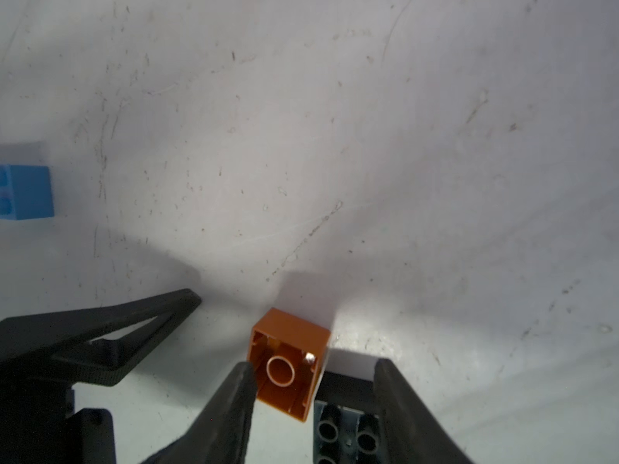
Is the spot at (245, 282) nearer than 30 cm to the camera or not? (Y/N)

Y.

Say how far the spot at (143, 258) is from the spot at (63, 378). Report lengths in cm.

About 6.3 cm.

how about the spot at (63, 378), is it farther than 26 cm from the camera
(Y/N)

N.

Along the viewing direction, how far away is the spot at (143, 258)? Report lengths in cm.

About 15.9 cm.

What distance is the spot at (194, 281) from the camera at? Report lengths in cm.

About 15.0 cm.

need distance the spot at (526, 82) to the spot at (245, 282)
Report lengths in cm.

About 14.4 cm.

